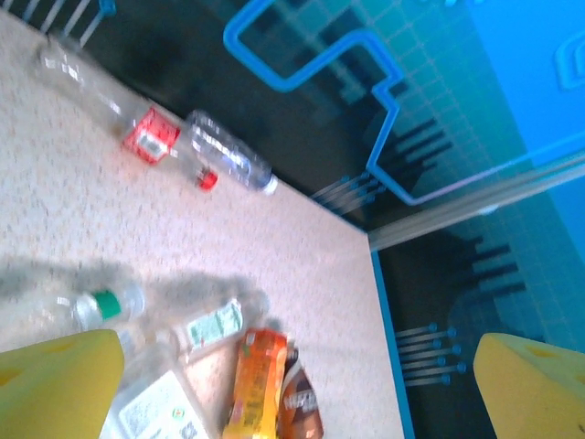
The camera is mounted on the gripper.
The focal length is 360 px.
Report the depth value at the spot at x=100, y=416. Round it. Maybe 8 cm.
distance camera the spot at x=186, y=149
Round it. 47 cm or so.
Estimate the distance between the camera and the spot at x=233, y=297. Round it. Depth: 50 cm.
How far into the scene is the spot at x=24, y=89, counting from the camera? Round it. About 38 cm.
Estimate, in the real 3D scene, the distance from the spot at x=311, y=22 to the spot at x=459, y=187. Round it. It comes to 54 cm.
Next, the distance between the spot at x=100, y=416 and the spot at x=186, y=149. Round it. Just about 42 cm.
